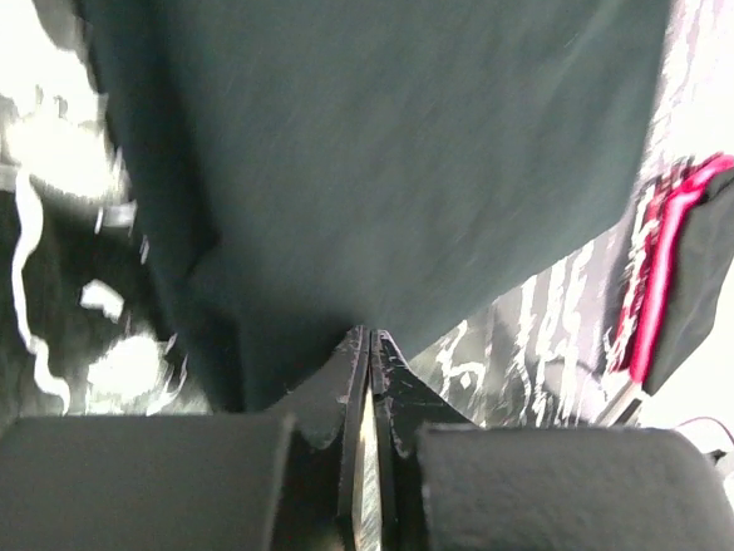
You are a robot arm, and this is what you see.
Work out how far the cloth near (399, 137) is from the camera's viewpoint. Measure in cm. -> 15.7
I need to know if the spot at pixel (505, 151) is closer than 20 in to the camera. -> Yes
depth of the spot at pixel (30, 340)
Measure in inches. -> 4.8
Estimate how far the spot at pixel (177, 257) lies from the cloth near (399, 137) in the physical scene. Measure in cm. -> 7.7
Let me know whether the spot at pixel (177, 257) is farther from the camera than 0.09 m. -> Yes
